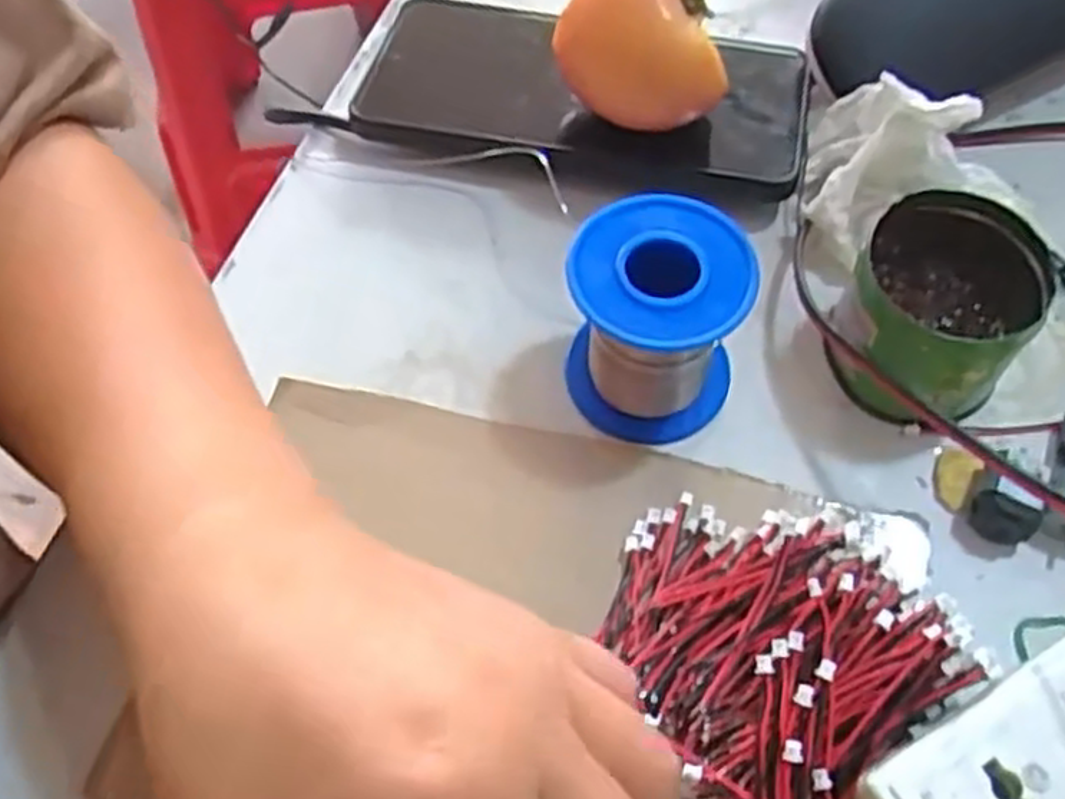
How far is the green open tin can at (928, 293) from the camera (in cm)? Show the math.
Edges: (994, 201), (883, 421)
True span ≈ 7.8 cm
Apparent span = √((994 − 883)² + (421 − 201)²) = 246 px
Focal length ≈ 990 px
Distance from the camera = focal length × true span / apparent span = 990 × 7.8 / 246 = 31.4 cm
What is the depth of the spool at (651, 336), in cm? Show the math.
Edges: (659, 193), (659, 447)
True span ≈ 7.9 cm
Apparent span = 447 − 193 = 254 px
Distance from the camera = focal length × true span / apparent span = 990 × 7.9 / 254 = 30.8 cm
